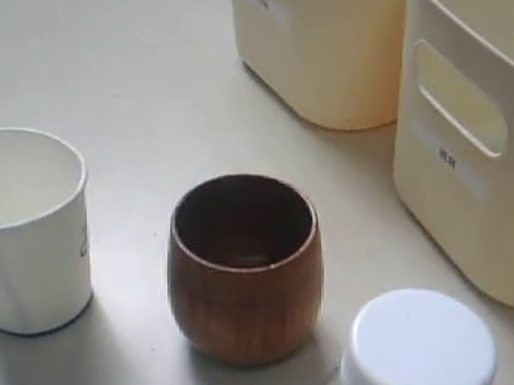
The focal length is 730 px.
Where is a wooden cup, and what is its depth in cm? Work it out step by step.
Position in the image: (244, 232)
Endpoints: (245, 175), (245, 366)
Apparent span = 366 - 175 = 191 px
True span ≈ 9.1 cm
Depth = focal length * true span / apparent span = 730 * 9.1 / 191 = 34.8 cm
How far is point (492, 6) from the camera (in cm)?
43.5
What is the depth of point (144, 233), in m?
0.43
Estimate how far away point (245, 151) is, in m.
0.48
